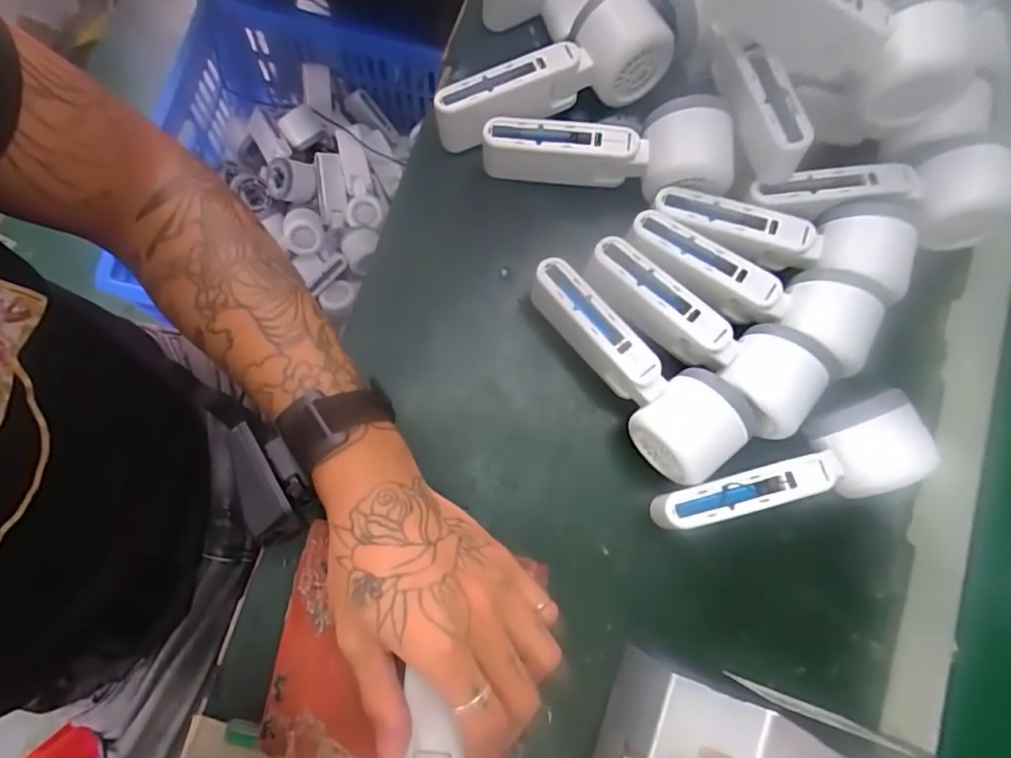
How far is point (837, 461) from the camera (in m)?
0.321
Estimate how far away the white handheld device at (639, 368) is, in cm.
36.3
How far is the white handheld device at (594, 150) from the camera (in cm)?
37.8
